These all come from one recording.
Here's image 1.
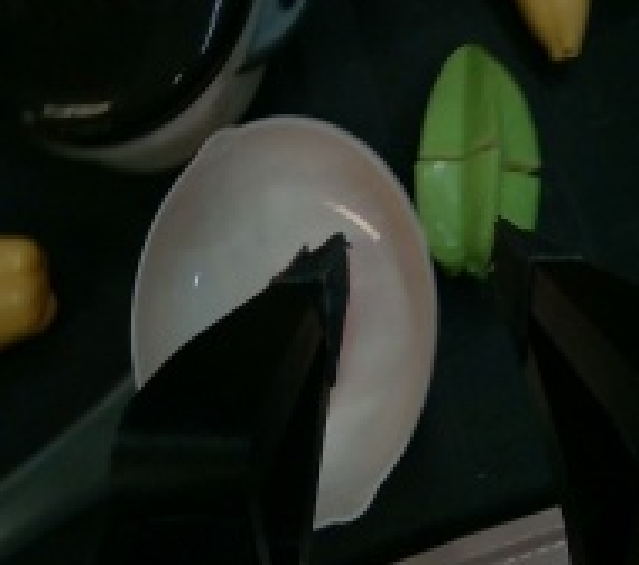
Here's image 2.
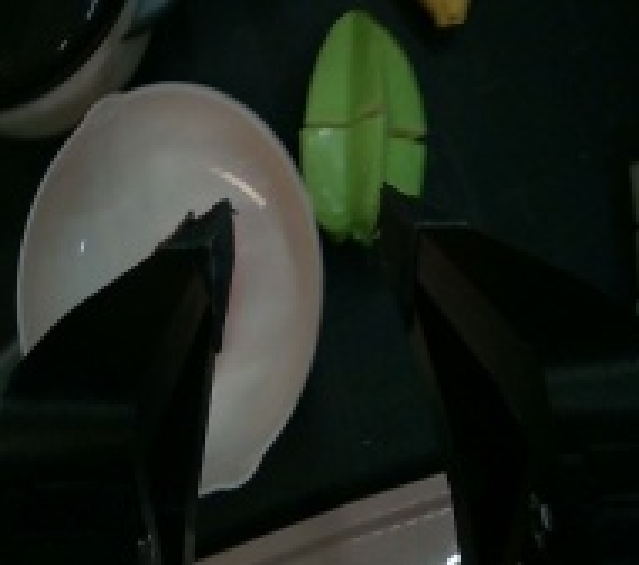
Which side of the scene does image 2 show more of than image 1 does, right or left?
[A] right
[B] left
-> A
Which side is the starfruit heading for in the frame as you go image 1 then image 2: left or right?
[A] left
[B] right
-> A
